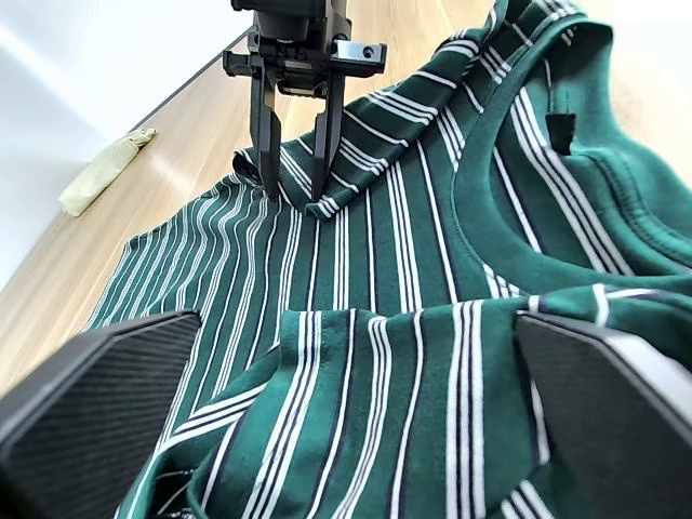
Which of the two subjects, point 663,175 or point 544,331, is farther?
point 663,175

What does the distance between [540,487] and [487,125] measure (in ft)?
0.557

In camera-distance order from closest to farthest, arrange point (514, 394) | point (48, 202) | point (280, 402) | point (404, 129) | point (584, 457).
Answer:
point (584, 457) → point (514, 394) → point (280, 402) → point (404, 129) → point (48, 202)

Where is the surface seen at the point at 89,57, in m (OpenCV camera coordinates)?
(-0.573, -0.488, 0.704)

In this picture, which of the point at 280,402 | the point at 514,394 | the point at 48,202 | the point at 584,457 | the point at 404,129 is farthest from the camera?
the point at 48,202

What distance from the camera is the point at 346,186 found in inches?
8.71

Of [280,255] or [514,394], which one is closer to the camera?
[514,394]

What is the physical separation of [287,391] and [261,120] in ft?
0.591

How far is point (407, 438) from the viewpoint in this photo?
0.352 feet

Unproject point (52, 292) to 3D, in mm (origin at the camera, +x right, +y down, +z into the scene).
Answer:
(-411, 15, 448)

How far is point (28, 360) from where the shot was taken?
14.48 inches

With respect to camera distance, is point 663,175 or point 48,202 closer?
point 663,175

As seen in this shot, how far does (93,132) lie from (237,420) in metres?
0.969

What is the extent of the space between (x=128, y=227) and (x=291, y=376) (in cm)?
41.0

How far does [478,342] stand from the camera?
0.101 m

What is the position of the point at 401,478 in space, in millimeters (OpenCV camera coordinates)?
(16, 62, 102)

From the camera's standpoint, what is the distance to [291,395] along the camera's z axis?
0.450 feet

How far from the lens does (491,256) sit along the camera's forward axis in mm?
143

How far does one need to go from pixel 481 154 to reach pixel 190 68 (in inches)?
32.34

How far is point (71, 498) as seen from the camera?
0.048m

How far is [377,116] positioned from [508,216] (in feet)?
0.406

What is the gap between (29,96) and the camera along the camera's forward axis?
693 millimetres

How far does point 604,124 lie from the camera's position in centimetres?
14.2
